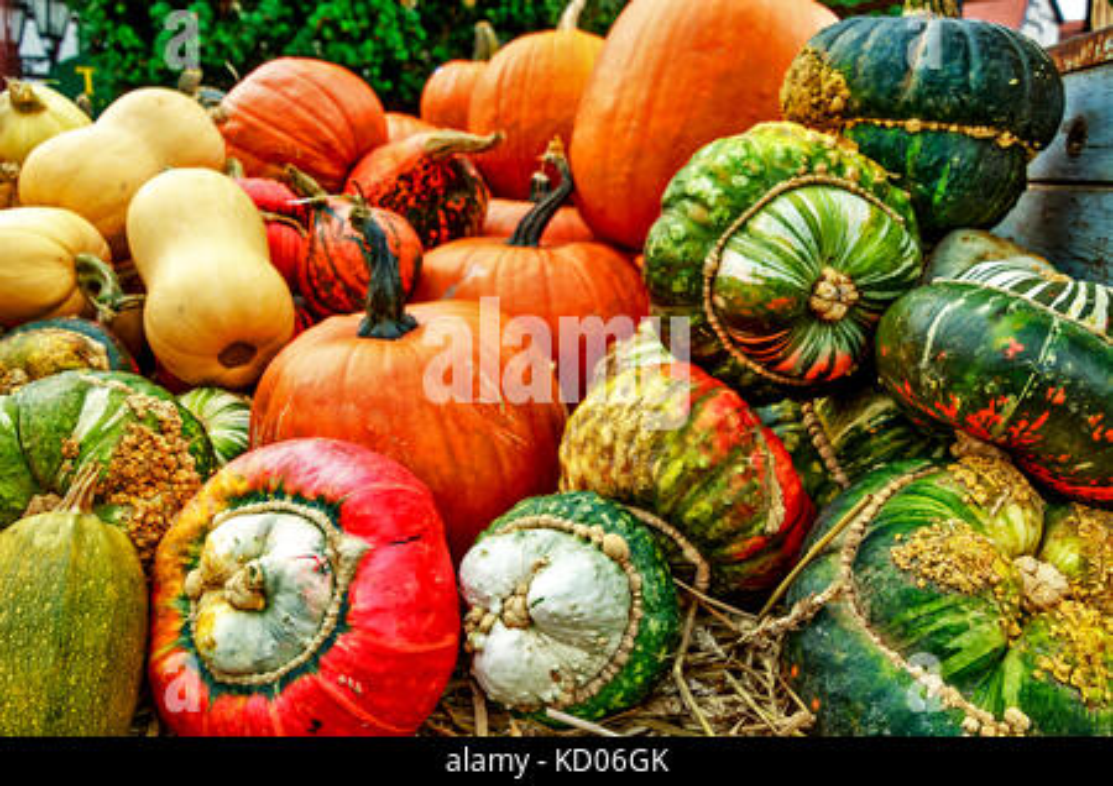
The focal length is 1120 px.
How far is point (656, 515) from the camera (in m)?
0.809
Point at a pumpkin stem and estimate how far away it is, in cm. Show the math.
Position in the image: (382, 283)
Edges: (362, 206), (392, 339)
Size in the image = √((392 − 362)² + (339 − 206)²) = 136 px
True size ≈ 11.1 cm
Distance = focal length × true size / size in the image = 1120 × 11.1 / 136 = 91.4 cm
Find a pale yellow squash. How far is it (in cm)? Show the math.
Position in the image: (206, 278)
Edges: (174, 169), (241, 386)
Size in the image = √((241 − 174)² + (386 − 169)²) = 227 px
True size ≈ 20.3 cm
Distance = focal length × true size / size in the image = 1120 × 20.3 / 227 = 100.2 cm
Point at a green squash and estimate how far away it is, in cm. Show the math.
Position in the image: (780, 258)
Edges: (716, 374), (844, 142)
Size in the image = √((844 − 716)² + (374 − 142)²) = 265 px
True size ≈ 19.6 cm
Distance = focal length × true size / size in the image = 1120 × 19.6 / 265 = 82.8 cm
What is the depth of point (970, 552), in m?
0.693
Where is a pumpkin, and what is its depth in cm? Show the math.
Position in the image: (424, 396)
Edges: (293, 342), (555, 456)
Size in the image = √((555 − 293)² + (456 − 342)²) = 286 px
True size ≈ 22.6 cm
Distance = focal length × true size / size in the image = 1120 × 22.6 / 286 = 88.5 cm
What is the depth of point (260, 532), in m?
0.721
